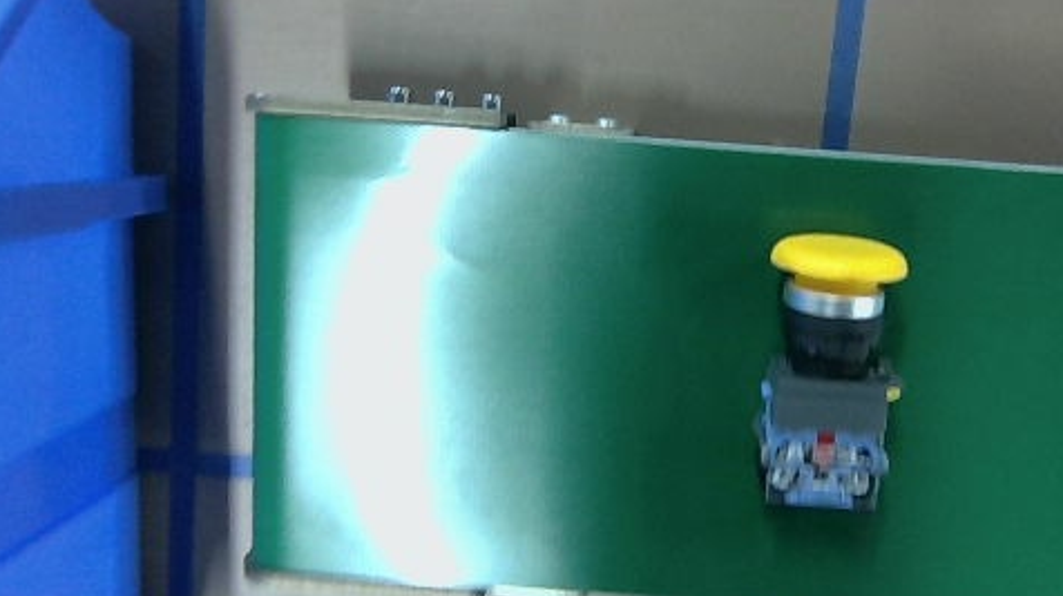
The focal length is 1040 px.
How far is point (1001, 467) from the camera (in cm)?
33.4
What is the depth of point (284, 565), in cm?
34.1
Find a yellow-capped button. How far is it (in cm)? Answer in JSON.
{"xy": [849, 264], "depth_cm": 30.8}
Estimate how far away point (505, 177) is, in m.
0.321
